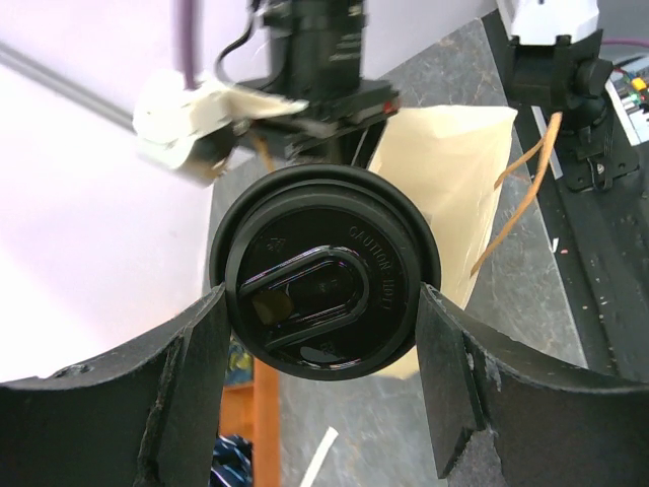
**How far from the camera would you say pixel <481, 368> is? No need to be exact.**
It's about 8 centimeters away.

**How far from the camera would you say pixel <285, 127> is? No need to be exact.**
It's about 22 centimeters away.

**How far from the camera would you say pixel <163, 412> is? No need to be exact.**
It's about 8 centimeters away.

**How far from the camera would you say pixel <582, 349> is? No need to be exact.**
It's about 41 centimeters away.

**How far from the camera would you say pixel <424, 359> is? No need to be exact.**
It's about 13 centimeters away.

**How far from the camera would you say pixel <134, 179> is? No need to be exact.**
It's about 86 centimeters away.

